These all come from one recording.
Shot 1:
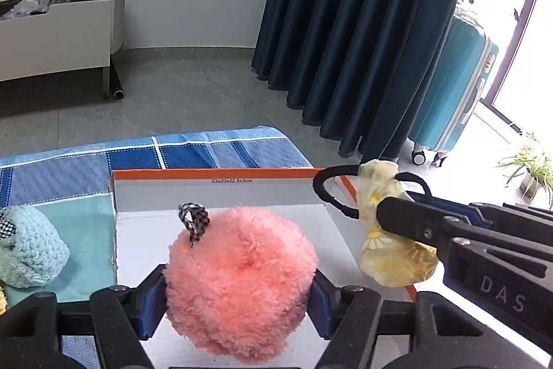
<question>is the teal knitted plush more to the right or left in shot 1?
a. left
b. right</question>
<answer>a. left</answer>
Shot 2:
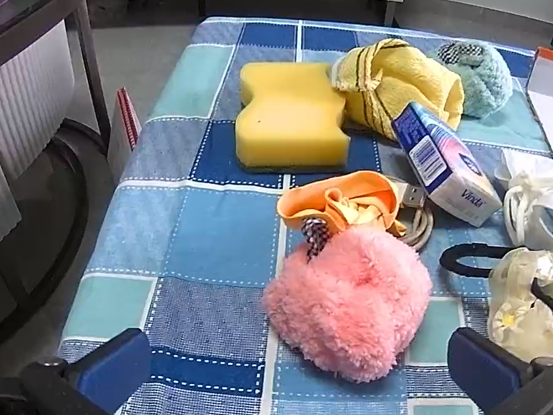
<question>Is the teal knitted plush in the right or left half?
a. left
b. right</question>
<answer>b. right</answer>
